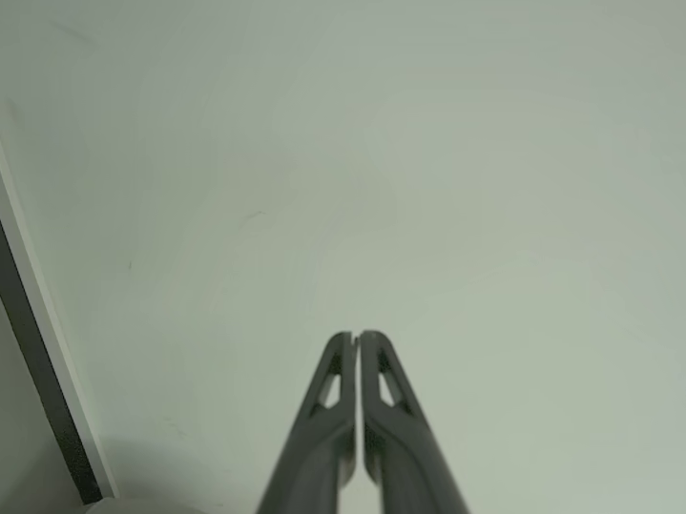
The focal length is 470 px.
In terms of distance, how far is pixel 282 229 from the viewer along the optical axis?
61.4 cm

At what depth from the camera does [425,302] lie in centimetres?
65.1

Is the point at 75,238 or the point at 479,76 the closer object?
the point at 479,76

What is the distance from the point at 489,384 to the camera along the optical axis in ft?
2.309

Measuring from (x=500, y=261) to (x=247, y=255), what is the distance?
339 millimetres

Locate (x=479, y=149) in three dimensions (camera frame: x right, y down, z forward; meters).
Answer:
(0.164, -0.128, 0.572)

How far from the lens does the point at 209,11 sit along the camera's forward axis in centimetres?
52.4

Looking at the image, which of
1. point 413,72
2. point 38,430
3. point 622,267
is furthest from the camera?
point 38,430

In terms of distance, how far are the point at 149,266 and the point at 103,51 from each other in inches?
10.27

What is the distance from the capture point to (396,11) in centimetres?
52.1

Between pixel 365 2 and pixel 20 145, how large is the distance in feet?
1.454

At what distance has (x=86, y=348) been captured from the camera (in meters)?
0.693

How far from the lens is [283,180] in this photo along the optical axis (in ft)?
1.939

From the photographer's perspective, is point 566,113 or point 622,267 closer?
point 566,113

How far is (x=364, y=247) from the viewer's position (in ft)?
2.041

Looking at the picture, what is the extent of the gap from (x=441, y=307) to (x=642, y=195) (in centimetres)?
28.9

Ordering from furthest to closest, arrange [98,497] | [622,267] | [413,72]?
[98,497]
[622,267]
[413,72]

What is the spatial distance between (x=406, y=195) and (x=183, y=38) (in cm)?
30.8

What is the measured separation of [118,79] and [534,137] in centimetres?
48.7

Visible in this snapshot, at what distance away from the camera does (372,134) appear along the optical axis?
0.568 metres

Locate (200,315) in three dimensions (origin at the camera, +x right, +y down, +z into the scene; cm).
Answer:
(-20.4, 8.4, 66.6)

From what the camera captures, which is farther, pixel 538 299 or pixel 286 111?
pixel 538 299

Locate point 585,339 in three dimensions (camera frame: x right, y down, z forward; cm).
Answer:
(35.7, 12.2, 66.9)
